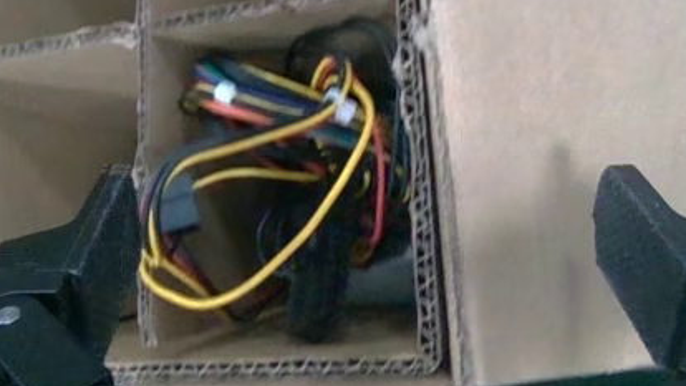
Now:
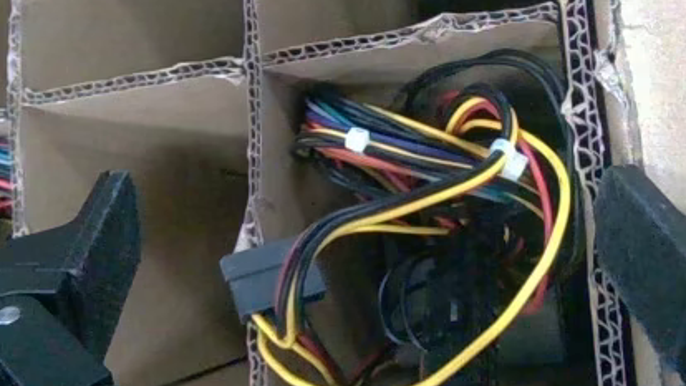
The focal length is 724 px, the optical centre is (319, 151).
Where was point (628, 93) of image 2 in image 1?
[435, 51]
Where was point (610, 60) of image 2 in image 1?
[424, 24]
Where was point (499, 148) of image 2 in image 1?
[329, 98]
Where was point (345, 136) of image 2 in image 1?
[215, 89]
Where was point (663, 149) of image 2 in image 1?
[461, 97]
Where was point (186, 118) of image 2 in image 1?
[97, 80]
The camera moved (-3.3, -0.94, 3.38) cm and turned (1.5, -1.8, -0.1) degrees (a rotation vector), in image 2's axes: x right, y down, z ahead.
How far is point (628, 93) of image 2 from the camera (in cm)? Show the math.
Match in image 1: (435, 51)
Lens distortion: small
Without the rotation = (435, 51) rotated by (-1.5, 1.8, 0.1) degrees = (458, 70)
Parallax in x = 458 - 628 = -170 px
Pixels from centre = 458 - 319 = 139 px
Depth = (focal length · move right - pixels from centre · move ahead) / parallax = (724 · (-3.3) - 139 · 3.38) / (-170) = (-2389.2 - 469.82) / (-170) = -2859.02 / (-170) = 16.8 cm
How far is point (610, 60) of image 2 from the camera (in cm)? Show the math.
Match in image 1: (424, 24)
Lens distortion: small
Without the rotation = (424, 24) rotated by (-1.5, 1.8, 0.1) degrees = (447, 43)
Parallax in x = 447 - 610 = -163 px
Pixels from centre = 447 - 319 = 128 px
Depth = (focal length · move right - pixels from centre · move ahead) / parallax = (724 · (-3.3) - 128 · 3.38) / (-163) = (-2389.2 - 432.64) / (-163) = -2821.84 / (-163) = 17.3 cm
